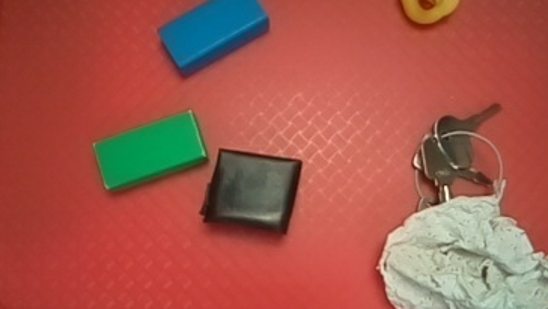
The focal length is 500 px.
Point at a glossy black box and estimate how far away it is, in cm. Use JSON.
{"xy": [255, 190], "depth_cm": 27.2}
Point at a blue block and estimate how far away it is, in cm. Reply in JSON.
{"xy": [214, 24], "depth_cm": 28.8}
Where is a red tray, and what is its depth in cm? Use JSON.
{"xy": [59, 291], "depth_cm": 28.5}
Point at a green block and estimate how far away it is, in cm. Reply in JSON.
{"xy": [151, 151], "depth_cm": 28.1}
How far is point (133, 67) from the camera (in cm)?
29.8
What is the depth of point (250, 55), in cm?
30.0
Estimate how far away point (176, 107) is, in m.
0.30
